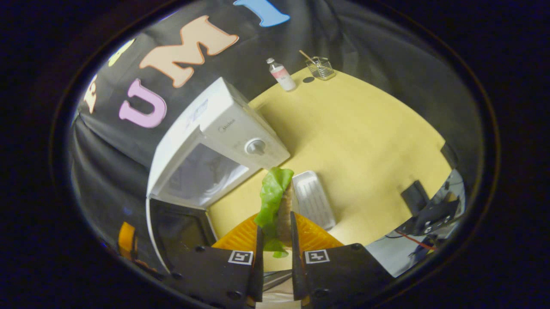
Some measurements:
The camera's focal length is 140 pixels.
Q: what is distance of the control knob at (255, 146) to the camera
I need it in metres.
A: 0.285 m
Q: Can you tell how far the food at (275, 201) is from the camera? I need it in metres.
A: 0.127 m
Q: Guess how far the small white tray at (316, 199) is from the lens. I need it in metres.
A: 0.304 m
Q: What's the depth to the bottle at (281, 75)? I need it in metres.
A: 0.460 m
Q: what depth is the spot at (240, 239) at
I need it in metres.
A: 0.087 m
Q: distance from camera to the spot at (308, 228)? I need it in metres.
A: 0.102 m
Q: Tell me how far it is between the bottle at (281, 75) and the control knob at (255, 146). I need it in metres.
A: 0.401 m
